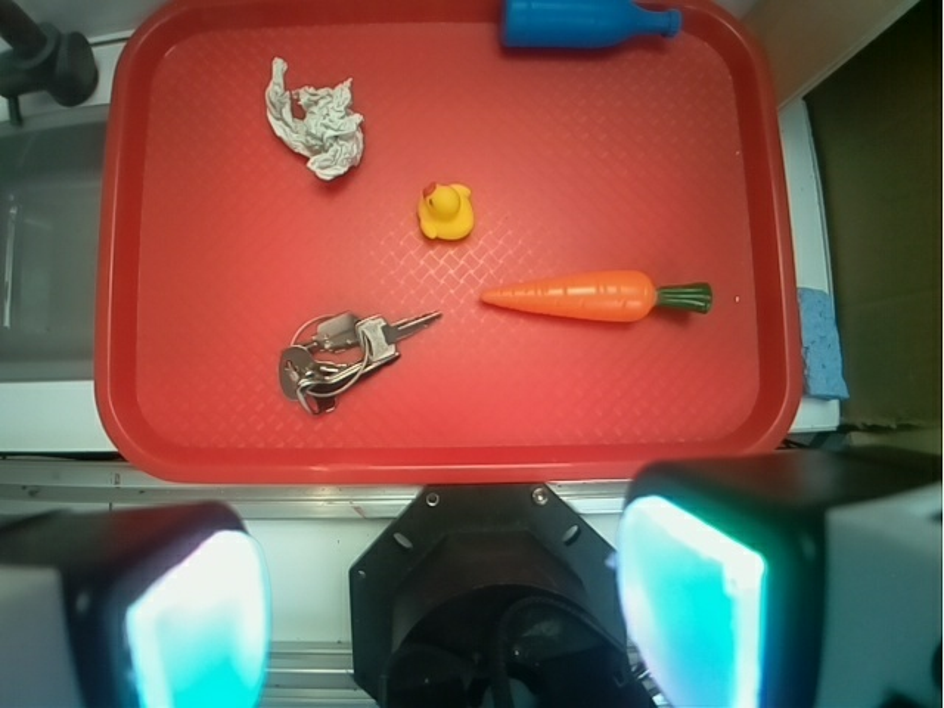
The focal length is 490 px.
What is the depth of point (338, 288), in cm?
28.3
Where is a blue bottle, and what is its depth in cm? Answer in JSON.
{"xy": [583, 22], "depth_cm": 27.2}
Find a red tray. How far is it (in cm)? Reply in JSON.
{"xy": [590, 415], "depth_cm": 28.3}
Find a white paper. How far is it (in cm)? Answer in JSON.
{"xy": [313, 123], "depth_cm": 25.6}
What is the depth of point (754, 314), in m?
0.290
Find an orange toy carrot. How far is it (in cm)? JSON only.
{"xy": [590, 297], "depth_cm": 26.8}
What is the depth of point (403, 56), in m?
0.292
